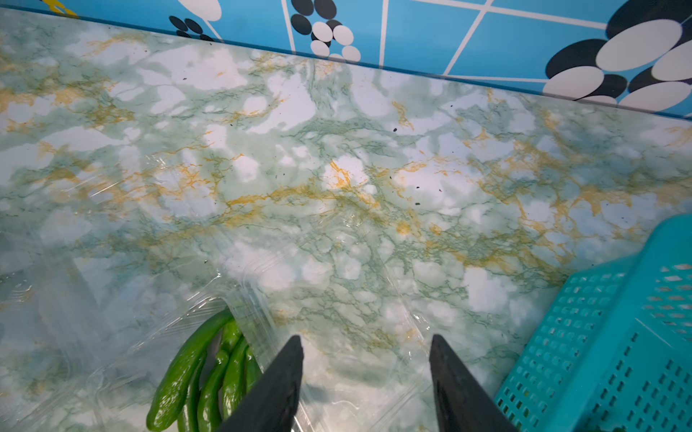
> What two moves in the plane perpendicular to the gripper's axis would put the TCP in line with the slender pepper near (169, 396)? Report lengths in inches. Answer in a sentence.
The in-plane displacement from the gripper axis to the slender pepper near (169, 396) amounts to 6.3 inches to the left and 5.3 inches down.
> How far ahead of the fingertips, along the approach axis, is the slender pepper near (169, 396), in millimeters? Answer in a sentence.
The along-axis distance from the fingertips to the slender pepper near (169, 396) works out to 54 millimeters.
